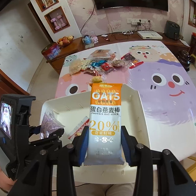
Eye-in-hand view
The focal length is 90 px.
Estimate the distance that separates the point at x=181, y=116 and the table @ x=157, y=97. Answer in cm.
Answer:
11.8 cm
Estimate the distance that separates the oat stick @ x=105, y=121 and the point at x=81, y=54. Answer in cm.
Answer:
52.6 cm
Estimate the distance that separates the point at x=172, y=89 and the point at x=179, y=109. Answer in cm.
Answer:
8.5 cm
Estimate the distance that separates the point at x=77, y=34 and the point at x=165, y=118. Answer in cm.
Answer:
147.5 cm
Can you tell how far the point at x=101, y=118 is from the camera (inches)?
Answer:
4.4 in
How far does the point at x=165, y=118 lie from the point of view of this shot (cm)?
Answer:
23.7 cm
